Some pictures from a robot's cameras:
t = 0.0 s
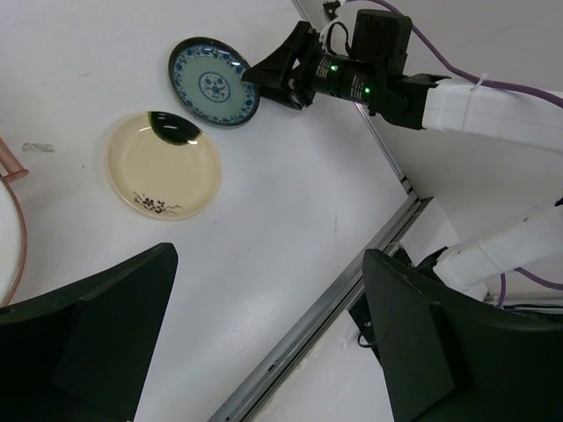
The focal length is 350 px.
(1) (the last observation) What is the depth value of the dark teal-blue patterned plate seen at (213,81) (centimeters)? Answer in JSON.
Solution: {"result_cm": 54.5}
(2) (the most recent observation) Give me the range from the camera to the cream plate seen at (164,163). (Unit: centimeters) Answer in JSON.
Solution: {"result_cm": 47.0}
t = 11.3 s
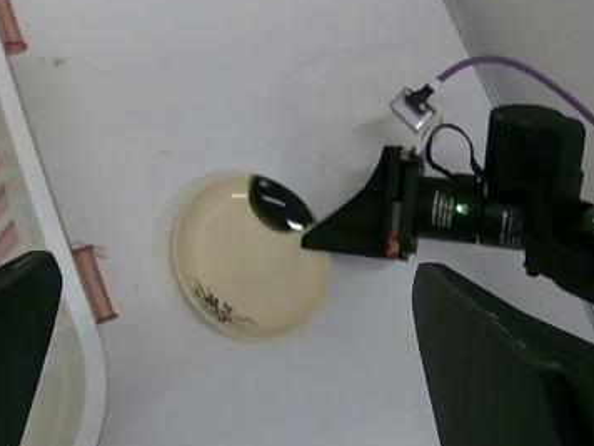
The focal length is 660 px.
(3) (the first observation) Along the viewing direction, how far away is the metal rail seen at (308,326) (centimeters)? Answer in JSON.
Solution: {"result_cm": 53.7}
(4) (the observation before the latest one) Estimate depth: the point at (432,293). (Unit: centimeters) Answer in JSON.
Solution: {"result_cm": 9.1}
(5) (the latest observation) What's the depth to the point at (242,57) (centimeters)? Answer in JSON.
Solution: {"result_cm": 65.6}
